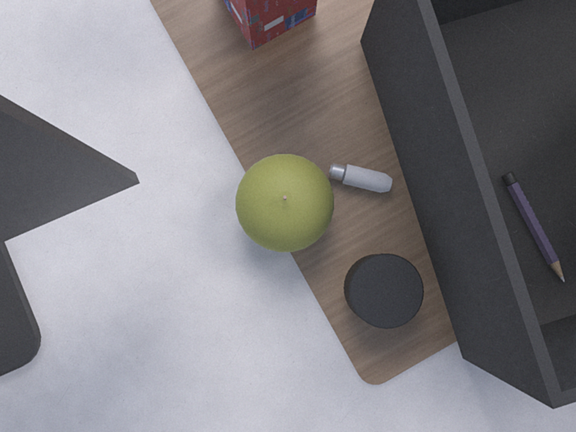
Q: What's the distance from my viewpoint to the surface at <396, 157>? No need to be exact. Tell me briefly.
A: Somewhere near 517 mm.
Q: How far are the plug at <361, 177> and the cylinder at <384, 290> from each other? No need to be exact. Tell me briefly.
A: About 101 mm apart.
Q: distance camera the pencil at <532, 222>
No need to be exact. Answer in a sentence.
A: Its depth is about 500 mm.
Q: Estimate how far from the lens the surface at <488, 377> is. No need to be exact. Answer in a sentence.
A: That's 505 mm.
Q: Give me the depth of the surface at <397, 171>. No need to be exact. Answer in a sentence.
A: The surface at <397, 171> sits about 516 mm away.
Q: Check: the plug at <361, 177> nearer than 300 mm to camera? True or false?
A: false
